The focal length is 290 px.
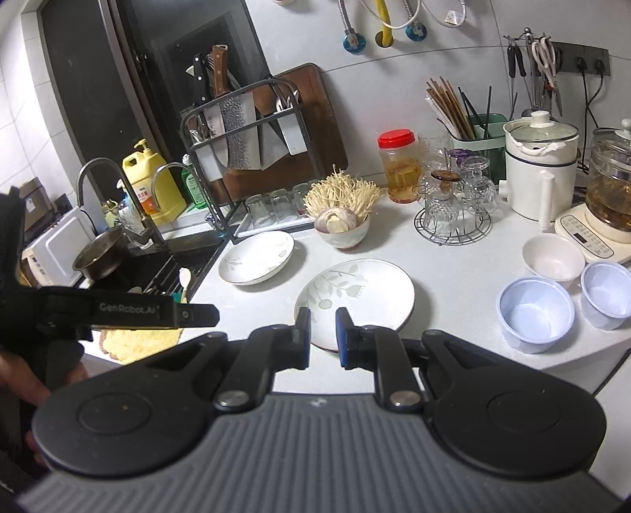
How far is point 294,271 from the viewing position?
23.65 inches

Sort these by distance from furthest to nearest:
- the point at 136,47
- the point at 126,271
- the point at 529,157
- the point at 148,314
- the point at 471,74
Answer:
1. the point at 126,271
2. the point at 136,47
3. the point at 471,74
4. the point at 529,157
5. the point at 148,314

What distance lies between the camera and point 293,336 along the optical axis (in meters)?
0.10

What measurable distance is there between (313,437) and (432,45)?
779 mm

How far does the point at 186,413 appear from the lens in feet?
0.15

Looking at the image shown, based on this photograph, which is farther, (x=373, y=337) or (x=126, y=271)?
(x=126, y=271)

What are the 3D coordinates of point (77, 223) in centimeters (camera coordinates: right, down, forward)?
(-106.7, -7.8, 95.6)

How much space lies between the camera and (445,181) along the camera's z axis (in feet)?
1.55

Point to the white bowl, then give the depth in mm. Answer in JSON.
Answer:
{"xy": [553, 257], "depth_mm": 382}

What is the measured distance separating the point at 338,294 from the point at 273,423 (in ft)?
1.46

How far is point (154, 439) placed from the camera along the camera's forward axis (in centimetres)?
3.8

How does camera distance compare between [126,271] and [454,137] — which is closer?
[454,137]

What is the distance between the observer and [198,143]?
627 millimetres

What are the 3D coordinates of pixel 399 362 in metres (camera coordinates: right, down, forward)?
(0.022, 0.033, 0.071)

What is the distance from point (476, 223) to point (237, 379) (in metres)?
0.57

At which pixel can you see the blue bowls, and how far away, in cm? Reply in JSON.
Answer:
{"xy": [535, 309], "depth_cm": 33.8}

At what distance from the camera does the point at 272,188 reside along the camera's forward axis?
762mm

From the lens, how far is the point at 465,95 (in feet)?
1.88

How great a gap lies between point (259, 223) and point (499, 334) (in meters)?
0.66
